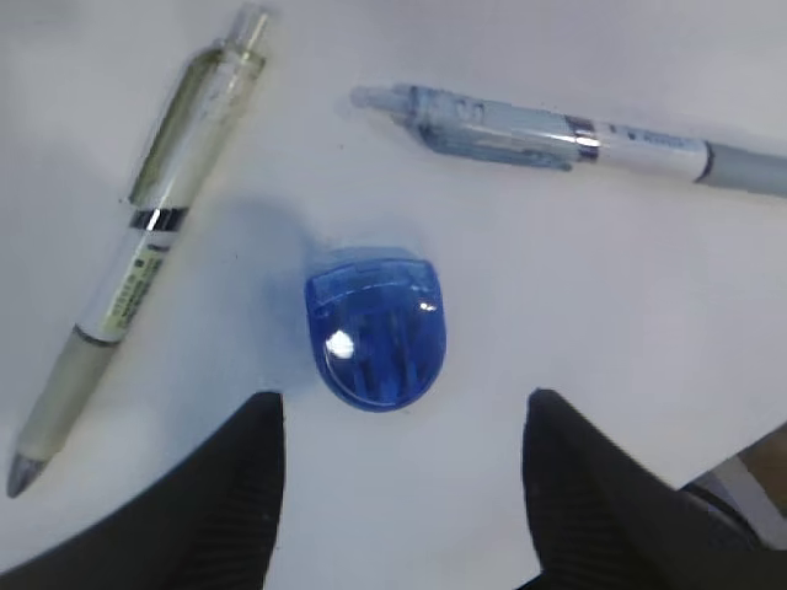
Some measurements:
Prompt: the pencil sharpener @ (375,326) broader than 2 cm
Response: yep

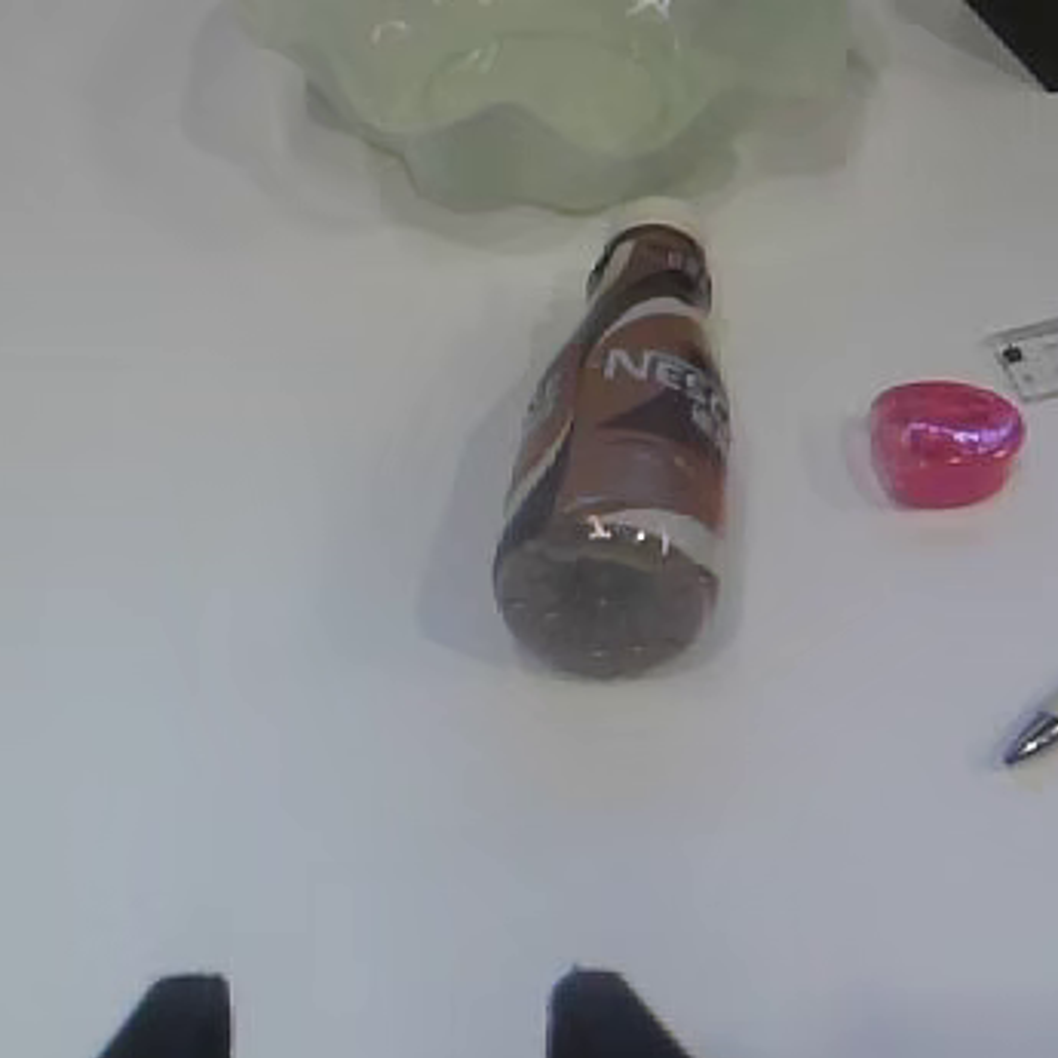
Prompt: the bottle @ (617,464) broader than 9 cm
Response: nope

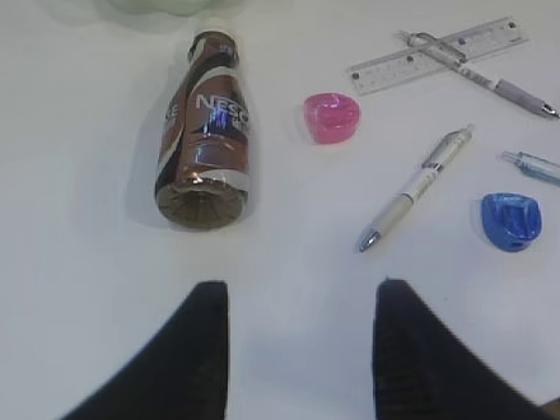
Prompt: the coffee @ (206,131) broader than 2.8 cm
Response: yep

